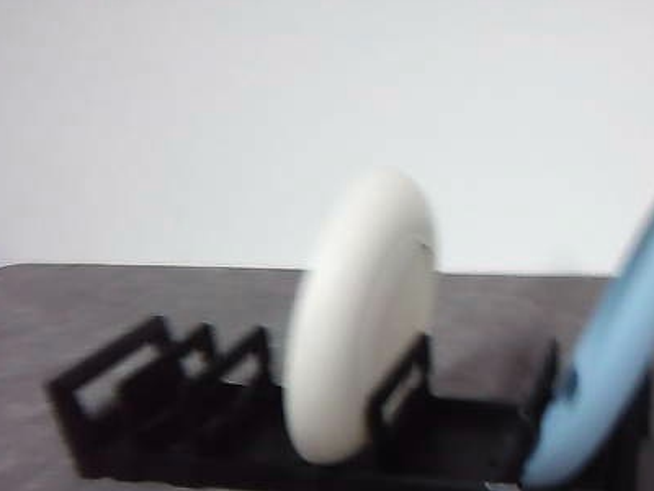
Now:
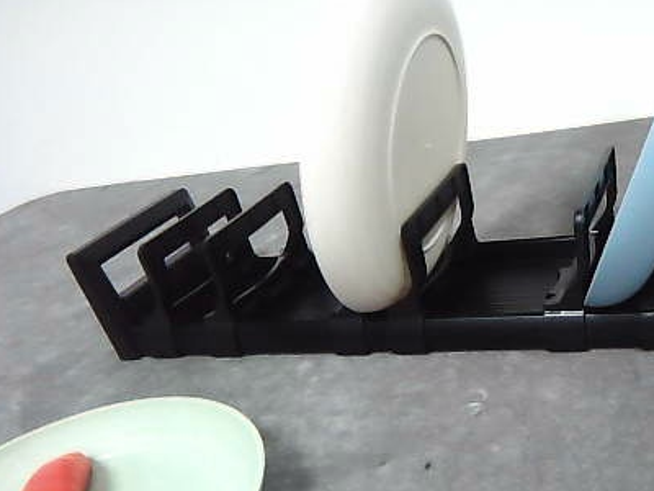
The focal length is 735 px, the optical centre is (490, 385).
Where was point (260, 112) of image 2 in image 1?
[233, 223]
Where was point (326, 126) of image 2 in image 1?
[312, 327]
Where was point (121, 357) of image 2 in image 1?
[82, 475]
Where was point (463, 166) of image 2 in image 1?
[424, 336]
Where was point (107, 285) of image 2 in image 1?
[77, 408]
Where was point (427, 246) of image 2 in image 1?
[386, 408]
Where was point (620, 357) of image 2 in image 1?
out of view
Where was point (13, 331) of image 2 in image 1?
out of view
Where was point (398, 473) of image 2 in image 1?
out of view
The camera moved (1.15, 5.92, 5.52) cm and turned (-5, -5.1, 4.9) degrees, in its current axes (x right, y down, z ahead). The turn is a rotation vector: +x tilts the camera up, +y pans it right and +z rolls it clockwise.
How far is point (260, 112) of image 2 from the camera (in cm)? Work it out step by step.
In image 1: (233, 223)
Lens distortion: small
Without the rotation = (233, 223) rotated by (5, 5.1, -4.9) degrees = (284, 180)
Disparity in y = 180 - 112 = 68 px
Pixels from centre = 180 - 385 = -205 px
Depth = (focal length * move down - pixels from centre * move ahead) / disparity = (735 * 5.92 - (-205) * 5.52) / 68 = (4351.2 - (-1131.6)) / 68 = 5482.8 / 68 = 80.6 cm
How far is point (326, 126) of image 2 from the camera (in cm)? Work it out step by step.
In image 1: (312, 327)
Lens distortion: small
Without the rotation = (312, 327) rotated by (5, 5.1, -4.9) degrees = (372, 276)
Disparity in y = 276 - 126 = 150 px
Pixels from centre = 276 - 385 = -109 px
Depth = (focal length * move down - pixels from centre * move ahead) / disparity = (735 * 5.92 - (-109) * 5.52) / 150 = (4351.2 - (-601.68)) / 150 = 4952.88 / 150 = 33.0 cm
